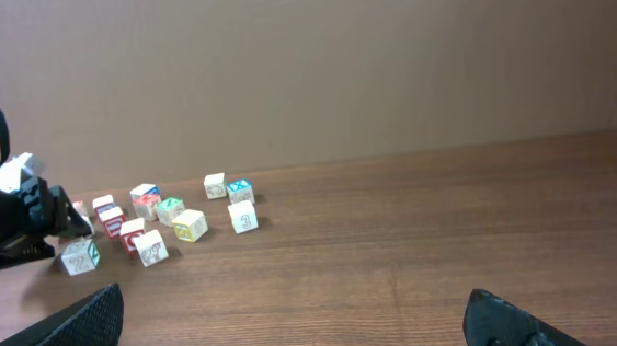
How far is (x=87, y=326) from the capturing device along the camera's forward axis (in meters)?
0.077

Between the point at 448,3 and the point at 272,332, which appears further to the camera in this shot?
the point at 448,3

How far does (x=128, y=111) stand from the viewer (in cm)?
60.1

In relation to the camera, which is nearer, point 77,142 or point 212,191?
point 212,191

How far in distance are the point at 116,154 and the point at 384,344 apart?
1.848ft

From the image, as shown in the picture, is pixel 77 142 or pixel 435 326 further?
pixel 77 142

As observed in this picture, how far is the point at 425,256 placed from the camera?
0.385 meters

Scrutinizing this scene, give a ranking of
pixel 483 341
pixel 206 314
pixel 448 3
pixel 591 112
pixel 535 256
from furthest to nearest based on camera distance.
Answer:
1. pixel 591 112
2. pixel 448 3
3. pixel 535 256
4. pixel 206 314
5. pixel 483 341

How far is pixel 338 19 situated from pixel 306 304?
0.417 m

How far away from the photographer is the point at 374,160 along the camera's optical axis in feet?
2.047

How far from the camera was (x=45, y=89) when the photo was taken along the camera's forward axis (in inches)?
22.85

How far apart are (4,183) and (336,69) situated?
0.473m

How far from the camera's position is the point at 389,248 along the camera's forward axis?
15.96 inches

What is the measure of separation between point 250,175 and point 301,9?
28.5cm

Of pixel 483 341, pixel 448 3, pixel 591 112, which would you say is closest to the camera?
pixel 483 341

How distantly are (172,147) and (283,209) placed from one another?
0.259 meters

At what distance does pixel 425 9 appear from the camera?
0.540 metres

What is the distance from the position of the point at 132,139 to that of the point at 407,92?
48.5 centimetres

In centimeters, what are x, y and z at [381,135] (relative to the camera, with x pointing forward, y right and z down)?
(62.5, 12.7, -6.6)

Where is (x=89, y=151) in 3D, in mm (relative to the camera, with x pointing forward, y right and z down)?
(631, -401, -39)

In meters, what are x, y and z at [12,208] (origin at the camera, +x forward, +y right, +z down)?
(0.360, -0.314, 0.038)

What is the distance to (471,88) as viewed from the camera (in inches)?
23.28

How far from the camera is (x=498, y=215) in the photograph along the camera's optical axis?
0.439 meters
